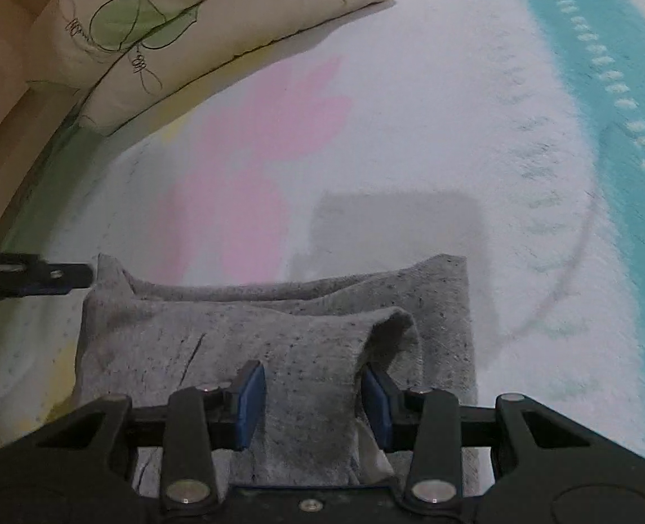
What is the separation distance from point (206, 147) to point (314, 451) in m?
0.348

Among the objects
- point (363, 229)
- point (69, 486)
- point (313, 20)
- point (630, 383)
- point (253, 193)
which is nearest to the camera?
point (69, 486)

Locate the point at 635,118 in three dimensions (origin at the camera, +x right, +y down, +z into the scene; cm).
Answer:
(18.9, -8.8, 19.1)

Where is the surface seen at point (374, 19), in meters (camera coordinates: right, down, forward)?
(0.058, -0.265, 0.401)

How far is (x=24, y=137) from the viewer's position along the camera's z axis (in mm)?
834

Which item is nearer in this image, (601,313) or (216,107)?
(601,313)

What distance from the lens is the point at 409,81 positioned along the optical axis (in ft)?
1.016

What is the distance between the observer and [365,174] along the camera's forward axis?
0.276 meters

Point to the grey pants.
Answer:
(245, 333)

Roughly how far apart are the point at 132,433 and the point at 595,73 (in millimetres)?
318

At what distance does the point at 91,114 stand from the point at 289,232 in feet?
1.838

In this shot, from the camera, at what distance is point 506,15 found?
0.302 meters

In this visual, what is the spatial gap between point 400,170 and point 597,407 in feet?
0.599

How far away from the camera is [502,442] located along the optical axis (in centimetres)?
7.5

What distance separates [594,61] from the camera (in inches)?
8.96

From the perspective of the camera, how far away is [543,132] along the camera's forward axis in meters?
0.222

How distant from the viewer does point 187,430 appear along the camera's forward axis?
7.2 centimetres
